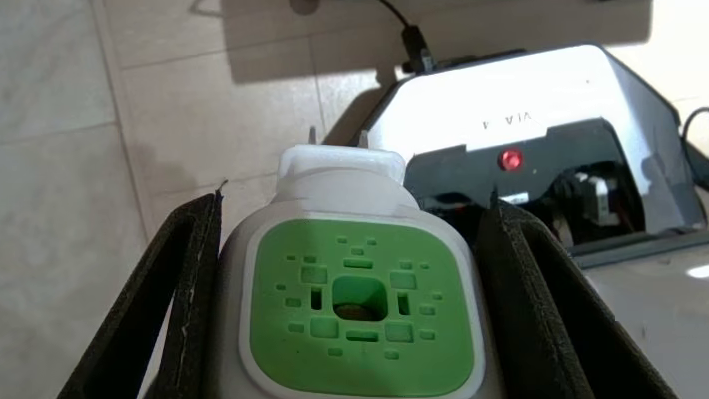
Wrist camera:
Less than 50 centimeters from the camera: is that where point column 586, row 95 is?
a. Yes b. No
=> b
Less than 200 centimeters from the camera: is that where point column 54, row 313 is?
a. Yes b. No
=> a
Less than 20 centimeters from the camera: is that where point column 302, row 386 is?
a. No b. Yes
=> b
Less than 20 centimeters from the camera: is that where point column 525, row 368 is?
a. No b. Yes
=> b
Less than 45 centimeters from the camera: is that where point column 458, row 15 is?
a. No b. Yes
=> a
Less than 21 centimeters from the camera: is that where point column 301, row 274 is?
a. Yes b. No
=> a
